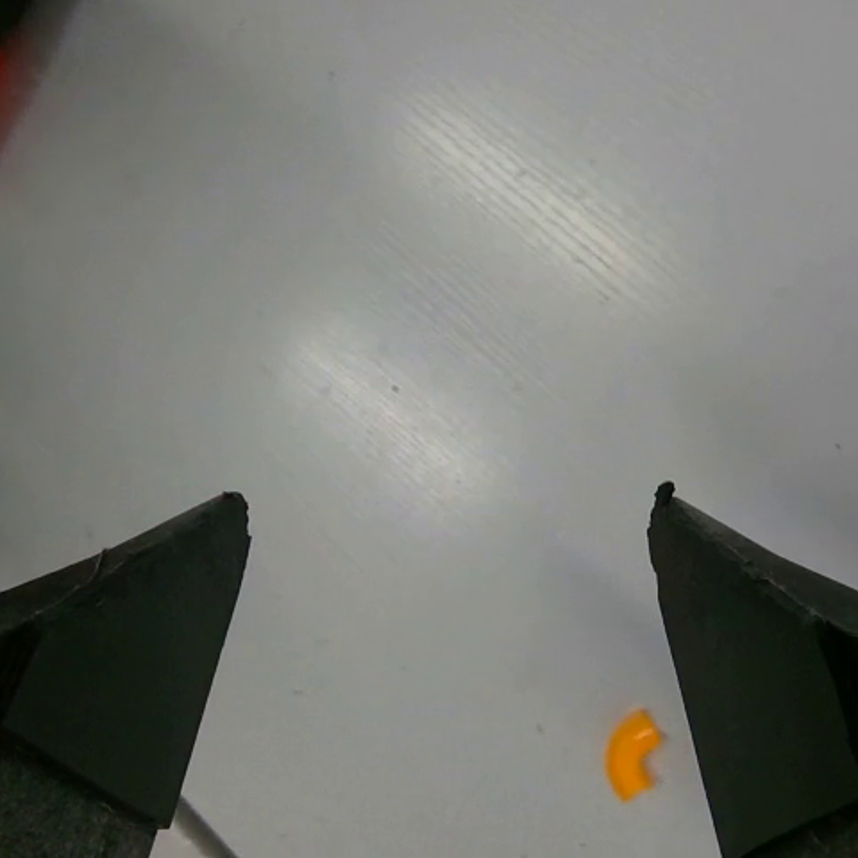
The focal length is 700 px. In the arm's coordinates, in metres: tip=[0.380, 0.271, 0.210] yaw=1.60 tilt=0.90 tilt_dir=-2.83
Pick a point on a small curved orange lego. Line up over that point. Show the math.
Small curved orange lego: at (635, 753)
Where the gripper would land: (595, 454)
Gap right in the image ≈ 0.021 m
Gap up in the image ≈ -0.141 m
Image right, in the arm's axes = (cos(yaw), sin(yaw)) = (cos(1.60), sin(1.60)) = (-0.029, 1.000)
Image up, in the arm's axes = (-sin(yaw), cos(yaw)) = (-1.000, -0.029)
Move = gap right × image right + gap up × image up = 0.021 × (-0.029, 1.000) + (-0.141) × (-1.000, -0.029) = (0.140, 0.025) m
Goal = tip + move = (0.380, 0.271) + (0.140, 0.025) = (0.520, 0.296) m
Distance to move = √(0.140² + 0.025²) = 0.142 m
Already lined up (within 0.02 m)? 0.142 ≥ 0.02, so no
